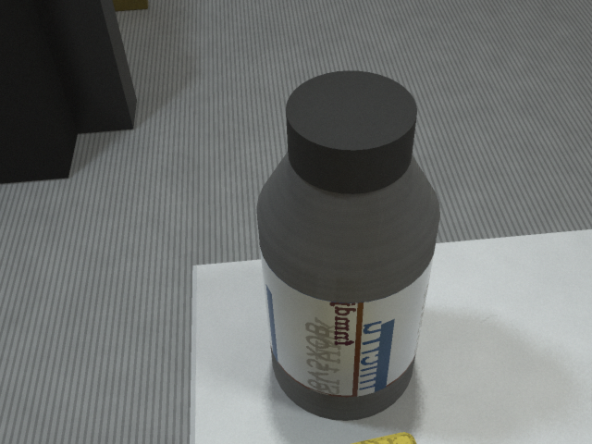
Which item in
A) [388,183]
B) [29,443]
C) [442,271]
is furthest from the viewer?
[29,443]

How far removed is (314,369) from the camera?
19.4cm

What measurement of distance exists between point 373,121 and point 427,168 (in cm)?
125.1

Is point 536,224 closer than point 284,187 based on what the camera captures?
No

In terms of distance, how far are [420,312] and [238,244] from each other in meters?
1.065

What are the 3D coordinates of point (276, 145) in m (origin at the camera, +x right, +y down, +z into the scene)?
(-0.043, -0.163, 1.439)

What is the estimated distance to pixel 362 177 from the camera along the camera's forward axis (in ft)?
0.491

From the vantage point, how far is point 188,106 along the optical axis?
1.544 meters

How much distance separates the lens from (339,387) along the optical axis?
198 millimetres

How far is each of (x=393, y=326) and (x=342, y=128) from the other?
6.0 cm

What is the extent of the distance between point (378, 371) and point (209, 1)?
1831 millimetres

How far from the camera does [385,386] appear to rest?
203 mm

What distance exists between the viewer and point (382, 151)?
0.478ft

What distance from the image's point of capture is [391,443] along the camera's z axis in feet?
0.591

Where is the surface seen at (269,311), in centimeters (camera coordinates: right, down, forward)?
(-0.8, 2.6, 19.6)

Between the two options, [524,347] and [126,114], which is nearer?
[524,347]

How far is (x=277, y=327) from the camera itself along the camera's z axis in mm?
194
